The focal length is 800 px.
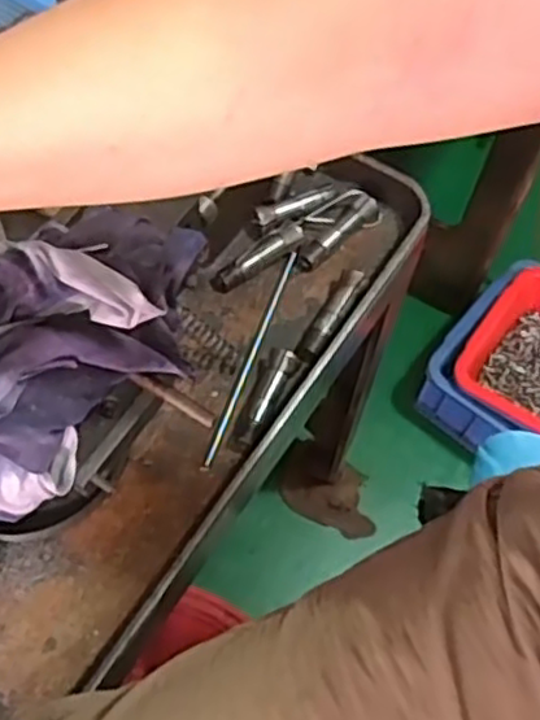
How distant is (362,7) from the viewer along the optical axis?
21.3 centimetres

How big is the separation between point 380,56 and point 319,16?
0.070 ft

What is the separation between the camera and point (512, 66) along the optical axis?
0.220 m

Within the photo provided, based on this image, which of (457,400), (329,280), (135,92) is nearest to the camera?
(135,92)

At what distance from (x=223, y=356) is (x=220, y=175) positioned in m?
0.364

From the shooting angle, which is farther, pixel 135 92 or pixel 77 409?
pixel 77 409

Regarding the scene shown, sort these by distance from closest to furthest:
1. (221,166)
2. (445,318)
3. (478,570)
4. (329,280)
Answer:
(221,166)
(478,570)
(329,280)
(445,318)

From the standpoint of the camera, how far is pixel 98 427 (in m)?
0.413

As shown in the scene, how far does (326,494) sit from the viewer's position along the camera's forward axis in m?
1.242

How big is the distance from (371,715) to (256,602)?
826 millimetres

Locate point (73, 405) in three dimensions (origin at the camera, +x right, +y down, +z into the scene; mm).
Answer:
(-89, 20, 357)

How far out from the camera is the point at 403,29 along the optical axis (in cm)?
21.6

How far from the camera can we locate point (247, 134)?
235 mm

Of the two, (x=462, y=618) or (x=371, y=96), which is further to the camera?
(x=462, y=618)

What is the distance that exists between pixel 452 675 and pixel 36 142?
0.292 meters

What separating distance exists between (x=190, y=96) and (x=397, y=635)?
0.271m

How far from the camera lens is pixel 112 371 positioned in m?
0.367

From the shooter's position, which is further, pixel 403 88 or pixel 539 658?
pixel 539 658

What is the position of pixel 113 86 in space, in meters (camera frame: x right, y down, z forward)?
(-0.044, -0.077, 0.219)

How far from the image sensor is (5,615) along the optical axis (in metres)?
0.533

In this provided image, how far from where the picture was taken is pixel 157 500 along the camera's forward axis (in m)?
0.568

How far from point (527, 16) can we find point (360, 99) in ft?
0.164

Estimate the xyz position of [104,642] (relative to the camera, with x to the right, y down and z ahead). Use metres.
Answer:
(-0.109, 0.184, 0.533)
